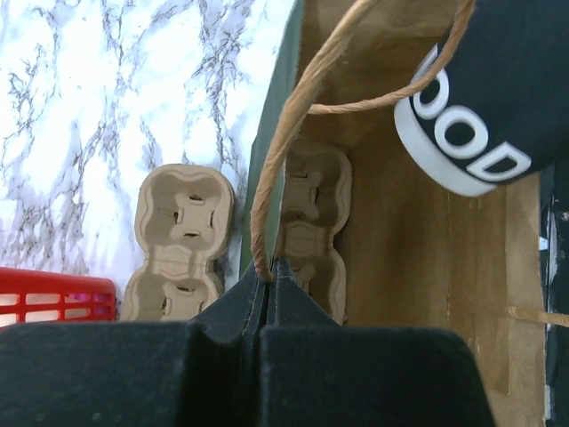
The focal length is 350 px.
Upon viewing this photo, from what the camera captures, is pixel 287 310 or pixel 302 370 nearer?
pixel 302 370

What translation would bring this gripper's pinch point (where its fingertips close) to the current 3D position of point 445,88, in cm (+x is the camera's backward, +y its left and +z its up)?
(2.1, -6.5, 6.7)

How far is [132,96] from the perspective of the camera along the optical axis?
47.0 centimetres

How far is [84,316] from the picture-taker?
1.182ft

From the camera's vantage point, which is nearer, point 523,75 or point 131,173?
point 523,75

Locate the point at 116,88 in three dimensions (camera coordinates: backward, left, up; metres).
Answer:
(-0.474, 0.235, 0.177)

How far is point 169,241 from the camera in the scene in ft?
1.303

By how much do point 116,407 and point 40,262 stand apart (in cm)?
52.7

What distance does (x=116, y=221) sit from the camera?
450 millimetres

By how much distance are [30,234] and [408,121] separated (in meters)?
0.506

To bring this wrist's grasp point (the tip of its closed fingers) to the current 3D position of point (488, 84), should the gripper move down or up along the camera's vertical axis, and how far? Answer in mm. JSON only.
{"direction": "up", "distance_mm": 64}

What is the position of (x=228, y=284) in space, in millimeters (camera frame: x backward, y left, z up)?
(-427, 72, -81)

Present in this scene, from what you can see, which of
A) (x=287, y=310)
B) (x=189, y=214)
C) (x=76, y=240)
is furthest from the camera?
(x=76, y=240)

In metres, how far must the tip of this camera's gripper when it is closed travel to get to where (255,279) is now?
0.040

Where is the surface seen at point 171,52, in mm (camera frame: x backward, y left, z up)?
(-473, 158, 226)

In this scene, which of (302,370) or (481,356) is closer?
(302,370)

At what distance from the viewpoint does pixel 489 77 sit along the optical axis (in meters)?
0.115

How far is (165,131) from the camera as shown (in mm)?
460

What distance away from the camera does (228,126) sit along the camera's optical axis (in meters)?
0.452

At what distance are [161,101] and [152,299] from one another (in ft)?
0.849

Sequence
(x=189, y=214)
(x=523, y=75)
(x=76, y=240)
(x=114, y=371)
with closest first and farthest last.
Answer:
(x=114, y=371), (x=523, y=75), (x=189, y=214), (x=76, y=240)

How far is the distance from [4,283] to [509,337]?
1.099 feet

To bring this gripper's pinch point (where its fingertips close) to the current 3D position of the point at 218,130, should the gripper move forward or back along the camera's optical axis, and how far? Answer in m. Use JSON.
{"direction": "forward", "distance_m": 0.304}

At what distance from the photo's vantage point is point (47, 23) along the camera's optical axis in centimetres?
49.6

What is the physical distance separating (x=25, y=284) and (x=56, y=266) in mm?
190

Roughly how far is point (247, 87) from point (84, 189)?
0.255 meters

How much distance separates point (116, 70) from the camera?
477mm
